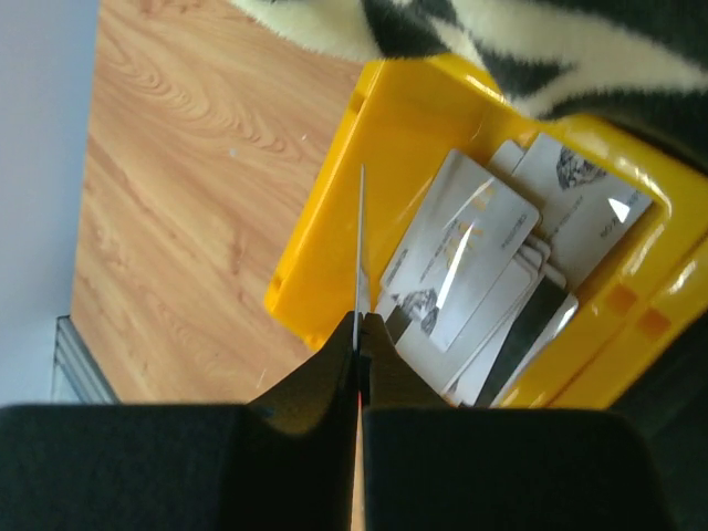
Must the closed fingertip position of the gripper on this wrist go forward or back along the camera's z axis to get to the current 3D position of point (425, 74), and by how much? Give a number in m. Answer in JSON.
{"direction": "forward", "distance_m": 0.020}

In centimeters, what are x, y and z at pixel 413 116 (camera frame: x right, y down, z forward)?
(2.3, -5.8, 18.5)

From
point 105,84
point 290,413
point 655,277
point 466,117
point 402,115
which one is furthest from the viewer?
point 105,84

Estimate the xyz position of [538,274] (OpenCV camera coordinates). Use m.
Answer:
(0.079, 0.004, 0.199)

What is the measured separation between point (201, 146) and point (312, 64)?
0.142 m

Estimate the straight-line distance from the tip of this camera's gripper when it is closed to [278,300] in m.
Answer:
0.079

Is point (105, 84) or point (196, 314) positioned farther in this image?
point (105, 84)

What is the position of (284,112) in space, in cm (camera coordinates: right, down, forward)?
(-4.6, -10.3, 32.2)

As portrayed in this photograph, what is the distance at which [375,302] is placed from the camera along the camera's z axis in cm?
26.2

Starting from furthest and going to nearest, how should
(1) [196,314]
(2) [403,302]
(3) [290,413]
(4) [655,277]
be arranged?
(1) [196,314] → (2) [403,302] → (4) [655,277] → (3) [290,413]

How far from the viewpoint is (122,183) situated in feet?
1.679

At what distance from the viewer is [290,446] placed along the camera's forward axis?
44 millimetres

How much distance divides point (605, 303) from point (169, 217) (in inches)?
16.00

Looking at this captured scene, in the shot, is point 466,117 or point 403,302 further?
point 403,302

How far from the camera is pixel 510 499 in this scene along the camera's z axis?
0.097ft

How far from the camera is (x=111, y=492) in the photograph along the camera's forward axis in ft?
0.103

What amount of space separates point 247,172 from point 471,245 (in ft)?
0.664

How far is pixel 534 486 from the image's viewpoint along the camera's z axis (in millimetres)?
30

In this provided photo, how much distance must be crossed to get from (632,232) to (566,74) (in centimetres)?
12.5

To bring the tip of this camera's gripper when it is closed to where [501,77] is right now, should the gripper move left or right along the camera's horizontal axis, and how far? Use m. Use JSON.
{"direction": "right", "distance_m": 0.023}

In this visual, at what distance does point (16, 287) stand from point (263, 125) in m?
0.499

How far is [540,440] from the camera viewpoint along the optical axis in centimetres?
3.2

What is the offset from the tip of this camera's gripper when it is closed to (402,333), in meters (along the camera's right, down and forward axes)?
(0.022, 0.017, 0.102)

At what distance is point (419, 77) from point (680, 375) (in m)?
0.143

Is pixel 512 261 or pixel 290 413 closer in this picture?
pixel 290 413

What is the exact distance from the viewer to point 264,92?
13.17 inches

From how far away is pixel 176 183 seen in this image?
433mm
